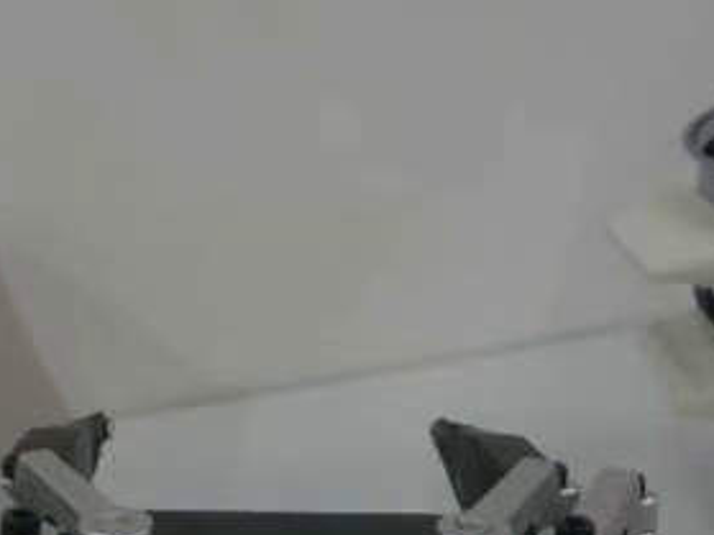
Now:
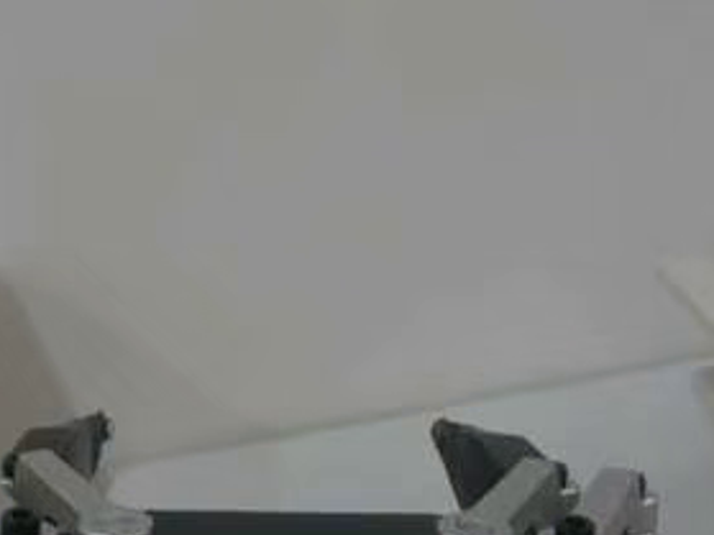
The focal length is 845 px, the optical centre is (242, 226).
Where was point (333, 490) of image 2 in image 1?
[297, 446]
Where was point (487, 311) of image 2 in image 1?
[453, 274]
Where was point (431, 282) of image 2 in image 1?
[398, 245]
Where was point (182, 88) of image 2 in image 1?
[155, 48]
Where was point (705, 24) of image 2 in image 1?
out of view
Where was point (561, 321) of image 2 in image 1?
[526, 285]
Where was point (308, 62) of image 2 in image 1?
[280, 24]
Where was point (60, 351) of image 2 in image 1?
[31, 309]
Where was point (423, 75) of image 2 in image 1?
[394, 38]
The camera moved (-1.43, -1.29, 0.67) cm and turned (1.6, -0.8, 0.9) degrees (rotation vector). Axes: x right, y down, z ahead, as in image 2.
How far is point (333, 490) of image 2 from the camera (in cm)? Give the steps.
Match in image 1: (297, 446)
Lens distortion: small
Without the rotation = (297, 446) rotated by (-1.6, 0.8, -0.9) degrees = (313, 471)
Shift in x = 313 - 333 = -20 px
Pixels from centre = 313 - 242 = 71 px
Depth = (focal length * move right - pixels from centre * move ahead) / shift = (845 * (-1.43) - 71 * 0.67) / (-20) = (-1208.35 - 47.57) / (-20) = -1255.92 / (-20) = 62.8 cm
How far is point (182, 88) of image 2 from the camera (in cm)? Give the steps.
Match in image 1: (155, 48)
Lens distortion: small
Without the rotation = (155, 48) rotated by (-1.6, 0.8, -0.9) degrees = (165, 74)
Shift in x = 165 - 182 = -17 px
Pixels from centre = 165 - 242 = -77 px
Depth = (focal length * move right - pixels from centre * move ahead) / shift = (845 * (-1.43) - (-77) * 0.67) / (-17) = (-1208.35 - (-51.59)) / (-17) = -1156.76 / (-17) = 68.0 cm
